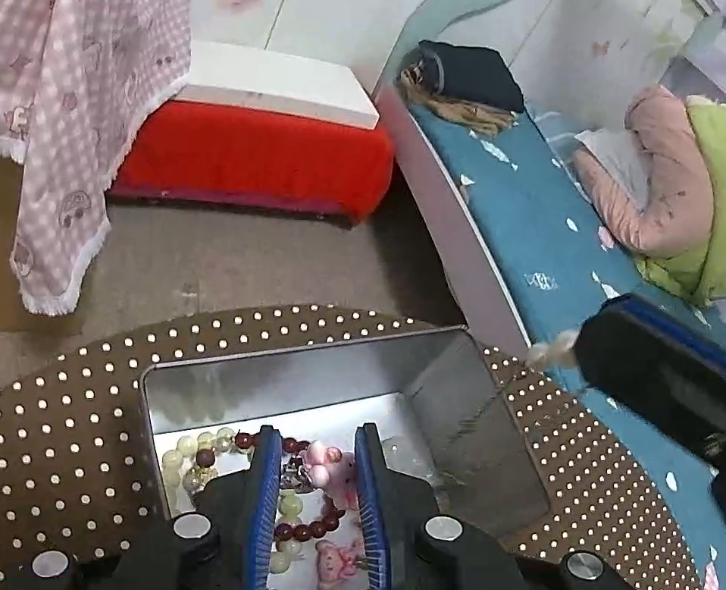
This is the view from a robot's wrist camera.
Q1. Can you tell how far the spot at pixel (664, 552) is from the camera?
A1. 10.3 in

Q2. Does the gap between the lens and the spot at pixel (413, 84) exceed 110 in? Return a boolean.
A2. false

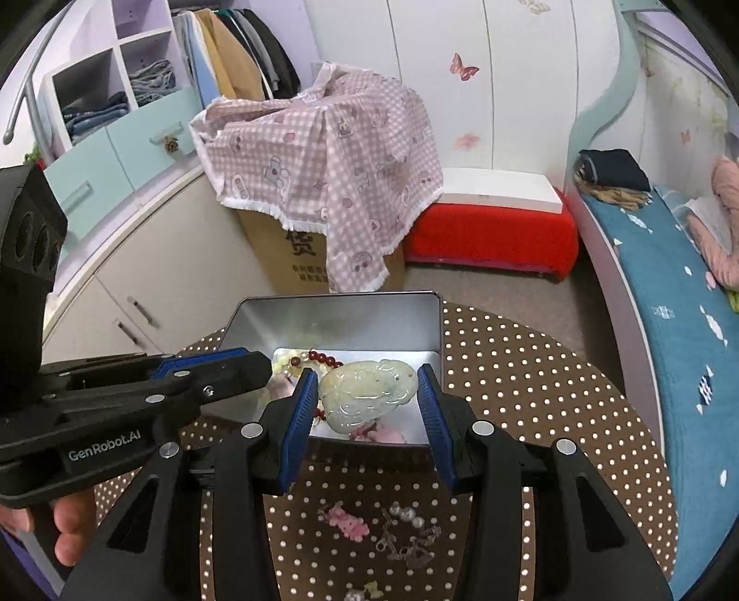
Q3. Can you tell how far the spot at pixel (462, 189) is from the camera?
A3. 40.4 in

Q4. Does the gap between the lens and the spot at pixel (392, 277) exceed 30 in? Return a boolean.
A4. true

